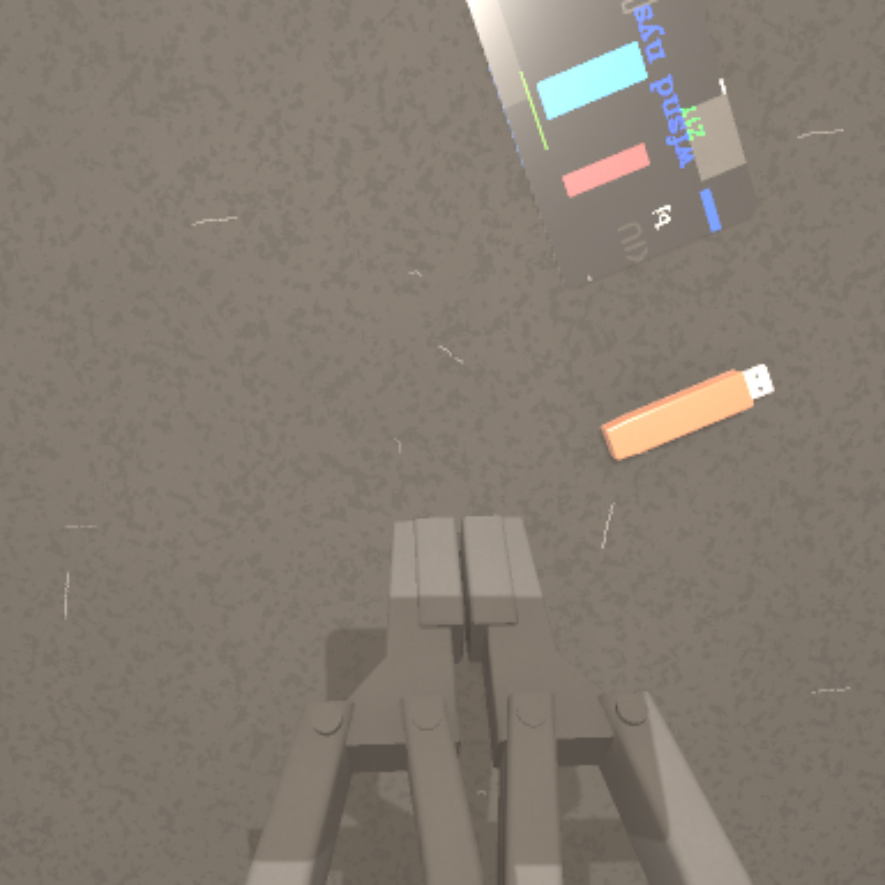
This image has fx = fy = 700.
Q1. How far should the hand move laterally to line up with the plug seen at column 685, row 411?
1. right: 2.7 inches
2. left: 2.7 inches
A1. 1

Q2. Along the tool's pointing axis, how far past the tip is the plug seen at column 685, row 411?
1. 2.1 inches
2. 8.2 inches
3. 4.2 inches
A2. 1

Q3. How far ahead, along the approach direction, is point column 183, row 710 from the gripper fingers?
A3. 0.2 inches

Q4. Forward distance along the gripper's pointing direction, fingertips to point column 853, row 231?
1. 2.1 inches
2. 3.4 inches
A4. 2

